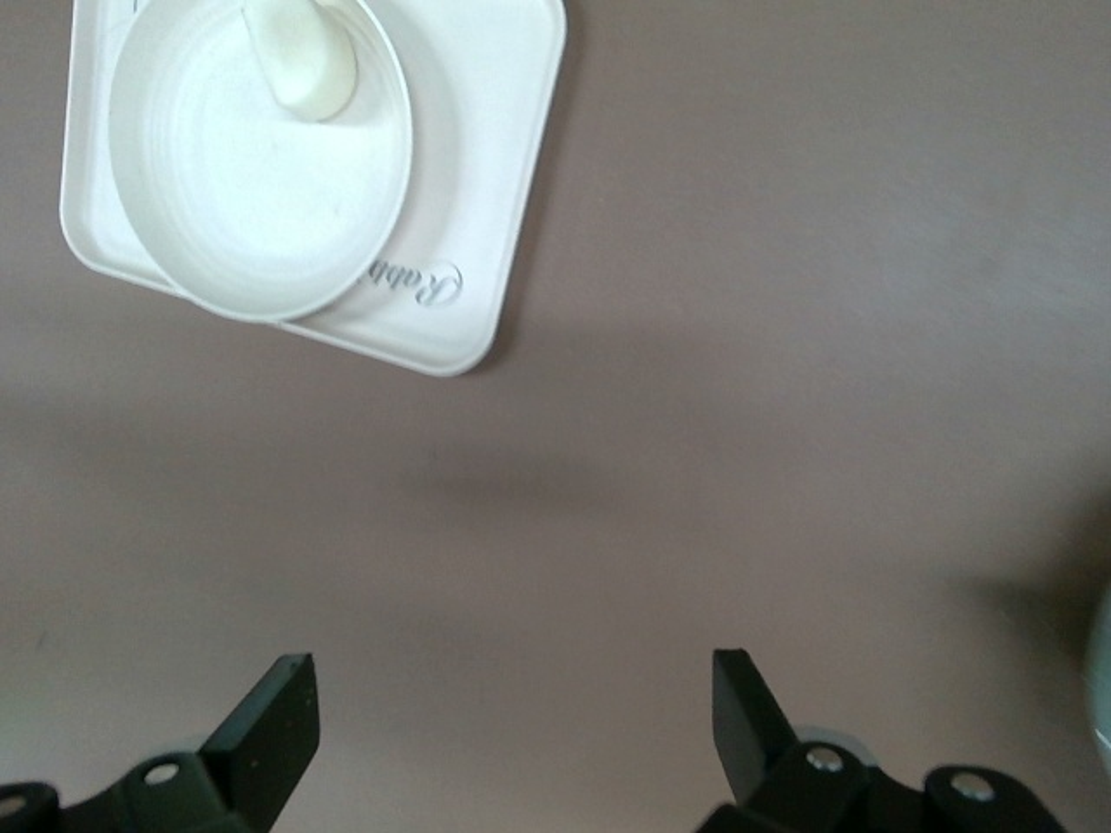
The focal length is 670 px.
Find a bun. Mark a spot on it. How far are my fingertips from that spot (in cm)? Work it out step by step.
Where the fingertips would meet: pixel (515, 663), depth ~ 16.4 cm
Bun: pixel (306, 56), depth ~ 34.0 cm
Ahead = object depth - fingertip depth = 34.0 - 16.4 = 17.6 cm
Right of the fingertips ~ -11.8 cm
Down from the fingertips ~ -24.5 cm
Distance = sqrt(ahead**2 + right**2 + down**2) = sqrt(17.6**2 + (-11.8)**2 + (-24.5)**2) = 32.4 cm
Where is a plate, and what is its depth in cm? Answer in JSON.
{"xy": [245, 172], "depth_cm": 39.7}
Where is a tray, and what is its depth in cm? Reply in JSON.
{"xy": [495, 191], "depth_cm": 36.3}
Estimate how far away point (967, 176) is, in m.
0.312
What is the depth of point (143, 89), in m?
0.398
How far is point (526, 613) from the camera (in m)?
0.405
